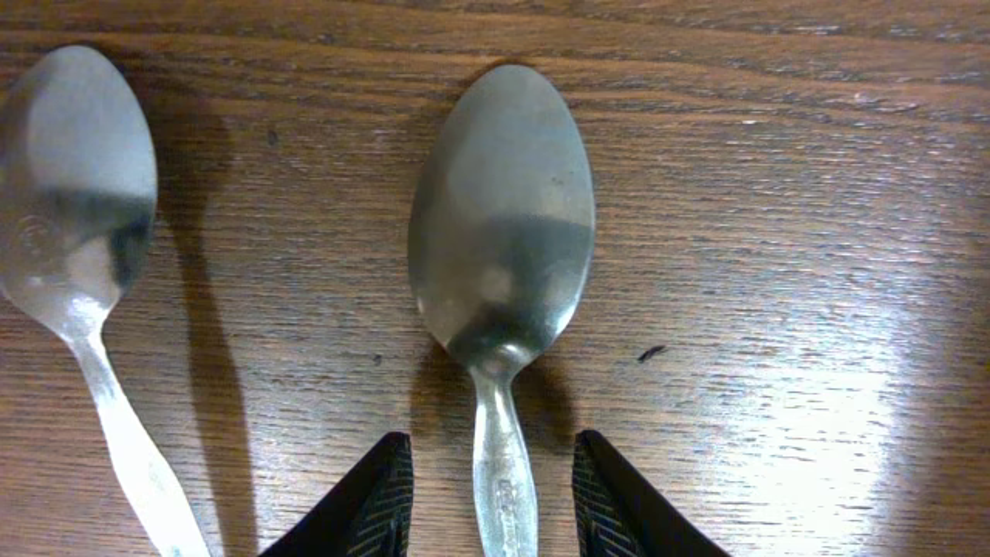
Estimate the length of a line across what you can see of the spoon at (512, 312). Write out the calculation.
Real size ≈ 2.5 cm
Opposite edges: (415, 294), (566, 322)
Size in pixels = sqrt((566 - 415)^2 + (322 - 294)^2) = 154 px
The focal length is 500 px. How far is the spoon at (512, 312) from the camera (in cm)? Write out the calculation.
Distance = focal length * real size / size in pixels = 500 * 2.5 / 154 = 8.1 cm
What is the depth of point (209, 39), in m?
0.08
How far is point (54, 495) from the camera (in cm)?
11.1
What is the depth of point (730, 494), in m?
0.10
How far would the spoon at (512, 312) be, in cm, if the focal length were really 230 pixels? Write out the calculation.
Distance = focal length * real size / size in pixels = 230 * 2.5 / 154 = 3.7 cm
